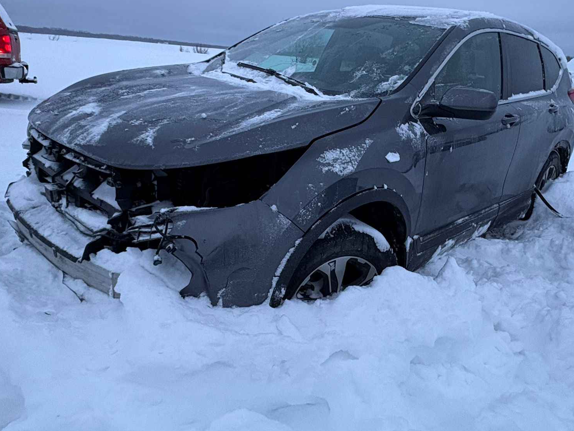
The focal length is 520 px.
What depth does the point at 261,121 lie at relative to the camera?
2.28m

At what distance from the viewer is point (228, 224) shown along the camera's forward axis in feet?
6.80

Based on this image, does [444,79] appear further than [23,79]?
No

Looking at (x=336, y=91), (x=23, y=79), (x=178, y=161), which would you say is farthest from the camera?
(x=23, y=79)

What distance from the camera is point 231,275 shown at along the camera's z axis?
2.11 meters

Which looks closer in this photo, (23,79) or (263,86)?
(263,86)

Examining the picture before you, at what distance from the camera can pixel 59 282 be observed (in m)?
2.46

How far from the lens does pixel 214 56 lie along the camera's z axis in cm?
424

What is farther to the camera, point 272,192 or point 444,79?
point 444,79

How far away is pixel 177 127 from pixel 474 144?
1.84 meters

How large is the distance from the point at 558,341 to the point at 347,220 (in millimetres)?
1235

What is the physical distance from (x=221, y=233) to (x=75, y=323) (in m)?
0.73

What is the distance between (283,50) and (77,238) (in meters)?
1.91

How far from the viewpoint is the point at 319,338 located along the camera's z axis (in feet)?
7.19

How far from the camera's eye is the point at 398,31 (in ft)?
10.5

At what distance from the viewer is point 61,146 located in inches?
102

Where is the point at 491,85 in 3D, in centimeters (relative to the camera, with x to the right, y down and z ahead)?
(137, -87, 339)

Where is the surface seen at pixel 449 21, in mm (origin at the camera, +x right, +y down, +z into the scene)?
(1032, -1234, 3236)

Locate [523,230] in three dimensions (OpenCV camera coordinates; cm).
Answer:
(201, 13, 431)

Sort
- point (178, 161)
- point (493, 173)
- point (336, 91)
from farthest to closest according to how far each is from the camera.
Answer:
point (493, 173), point (336, 91), point (178, 161)

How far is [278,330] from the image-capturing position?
84.7 inches

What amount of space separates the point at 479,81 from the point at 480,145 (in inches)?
17.0

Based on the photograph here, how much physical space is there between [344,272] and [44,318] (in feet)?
4.37
